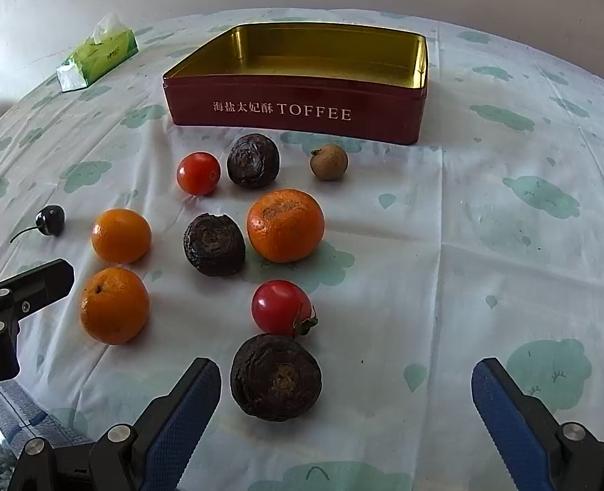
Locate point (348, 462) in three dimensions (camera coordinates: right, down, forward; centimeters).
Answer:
(1.7, 9.2, 12.2)

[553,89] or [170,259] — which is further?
[553,89]

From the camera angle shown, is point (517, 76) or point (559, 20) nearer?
point (517, 76)

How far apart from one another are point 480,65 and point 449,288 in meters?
0.40

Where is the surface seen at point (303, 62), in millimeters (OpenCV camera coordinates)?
(-4, -227, 380)

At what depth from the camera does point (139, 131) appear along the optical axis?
1.017 feet

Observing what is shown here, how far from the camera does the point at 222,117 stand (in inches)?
11.25

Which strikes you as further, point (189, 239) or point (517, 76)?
point (517, 76)

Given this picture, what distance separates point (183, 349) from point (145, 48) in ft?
2.05

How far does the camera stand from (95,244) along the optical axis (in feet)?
0.61

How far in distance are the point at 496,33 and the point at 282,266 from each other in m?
0.76

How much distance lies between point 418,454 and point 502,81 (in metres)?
0.45

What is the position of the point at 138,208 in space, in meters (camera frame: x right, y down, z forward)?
(-0.123, -0.029, 0.232)

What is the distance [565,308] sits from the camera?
0.517ft

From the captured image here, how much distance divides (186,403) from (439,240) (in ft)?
0.55

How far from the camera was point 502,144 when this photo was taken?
260 millimetres

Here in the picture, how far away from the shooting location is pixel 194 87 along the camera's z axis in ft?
0.88

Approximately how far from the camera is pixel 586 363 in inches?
5.27

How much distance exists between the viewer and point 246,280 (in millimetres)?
188

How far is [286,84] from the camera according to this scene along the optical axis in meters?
0.25

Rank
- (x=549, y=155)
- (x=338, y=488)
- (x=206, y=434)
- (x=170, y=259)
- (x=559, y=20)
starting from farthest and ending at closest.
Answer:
(x=559, y=20)
(x=549, y=155)
(x=170, y=259)
(x=206, y=434)
(x=338, y=488)

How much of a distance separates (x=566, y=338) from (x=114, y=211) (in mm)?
285

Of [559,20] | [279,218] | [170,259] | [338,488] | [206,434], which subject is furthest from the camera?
[559,20]
